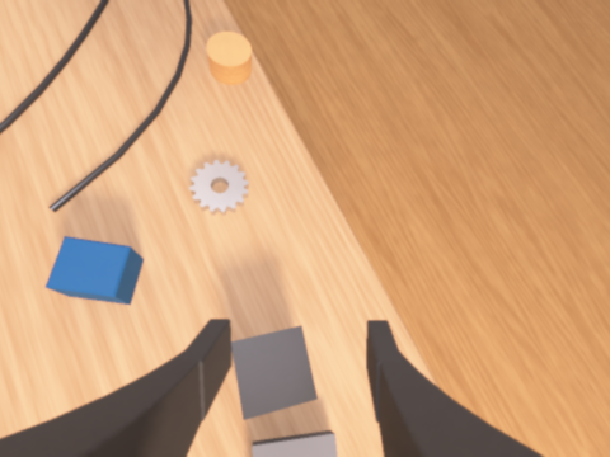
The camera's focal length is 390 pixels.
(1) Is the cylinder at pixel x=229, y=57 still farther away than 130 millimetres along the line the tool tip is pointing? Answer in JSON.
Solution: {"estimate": true}
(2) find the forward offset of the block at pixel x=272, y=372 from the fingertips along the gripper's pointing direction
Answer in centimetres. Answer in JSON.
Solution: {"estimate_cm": 8.0}
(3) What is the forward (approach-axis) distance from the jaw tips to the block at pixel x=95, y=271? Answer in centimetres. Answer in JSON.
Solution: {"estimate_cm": 9.7}
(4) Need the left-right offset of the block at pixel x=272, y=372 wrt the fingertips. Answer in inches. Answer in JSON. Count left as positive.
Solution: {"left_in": 0.9}
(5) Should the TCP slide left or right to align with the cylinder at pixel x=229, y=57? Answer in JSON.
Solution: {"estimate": "left"}
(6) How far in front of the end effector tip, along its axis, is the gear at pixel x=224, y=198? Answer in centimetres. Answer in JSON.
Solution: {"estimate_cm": 15.7}
